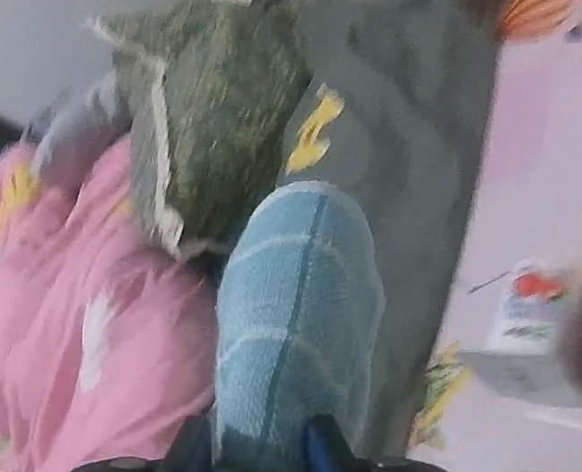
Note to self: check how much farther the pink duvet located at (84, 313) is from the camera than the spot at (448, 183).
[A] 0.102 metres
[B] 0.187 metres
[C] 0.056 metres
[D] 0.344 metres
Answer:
[B]
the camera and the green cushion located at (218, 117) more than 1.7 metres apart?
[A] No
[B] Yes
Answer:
[A]
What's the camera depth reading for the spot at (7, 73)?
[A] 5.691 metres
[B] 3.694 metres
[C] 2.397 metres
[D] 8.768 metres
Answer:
[C]
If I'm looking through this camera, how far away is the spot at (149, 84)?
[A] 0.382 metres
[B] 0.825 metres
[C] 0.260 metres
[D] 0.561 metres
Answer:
[B]
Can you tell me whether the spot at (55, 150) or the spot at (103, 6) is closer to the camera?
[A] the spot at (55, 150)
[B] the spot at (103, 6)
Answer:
[A]
